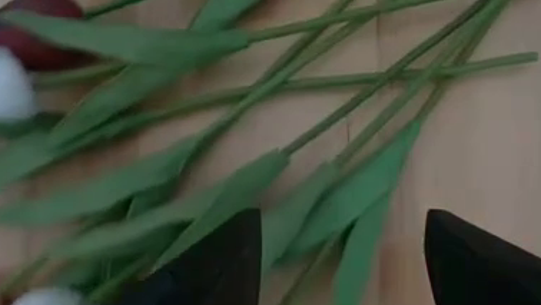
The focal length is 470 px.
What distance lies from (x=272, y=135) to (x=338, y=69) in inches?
1.65

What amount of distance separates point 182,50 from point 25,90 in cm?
6.4

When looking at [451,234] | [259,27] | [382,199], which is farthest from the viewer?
[259,27]

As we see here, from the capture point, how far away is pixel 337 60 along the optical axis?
208mm

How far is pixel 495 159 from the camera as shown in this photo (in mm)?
194

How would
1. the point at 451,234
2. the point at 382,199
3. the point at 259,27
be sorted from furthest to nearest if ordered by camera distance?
the point at 259,27 > the point at 382,199 > the point at 451,234

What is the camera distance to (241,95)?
0.695 feet

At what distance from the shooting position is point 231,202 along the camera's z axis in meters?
0.192

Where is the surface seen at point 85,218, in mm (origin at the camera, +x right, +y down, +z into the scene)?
(-81, 29, 210)

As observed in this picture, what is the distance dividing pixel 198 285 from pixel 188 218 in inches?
4.89

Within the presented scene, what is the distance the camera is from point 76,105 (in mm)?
203

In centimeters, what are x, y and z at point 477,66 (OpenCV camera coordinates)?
(9.2, -3.8, 19.8)

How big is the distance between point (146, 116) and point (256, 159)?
0.184 ft

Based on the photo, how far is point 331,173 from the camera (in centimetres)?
19.5

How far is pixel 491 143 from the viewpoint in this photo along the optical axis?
195 millimetres

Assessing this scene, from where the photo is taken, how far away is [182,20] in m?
0.220

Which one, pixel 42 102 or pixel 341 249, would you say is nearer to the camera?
pixel 341 249

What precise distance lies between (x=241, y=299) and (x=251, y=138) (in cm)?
13.1

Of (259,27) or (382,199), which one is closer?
(382,199)

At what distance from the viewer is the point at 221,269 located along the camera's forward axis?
74 millimetres

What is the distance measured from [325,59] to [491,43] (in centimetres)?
7.5

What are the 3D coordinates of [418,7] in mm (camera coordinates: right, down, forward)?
(68, -66, 206)
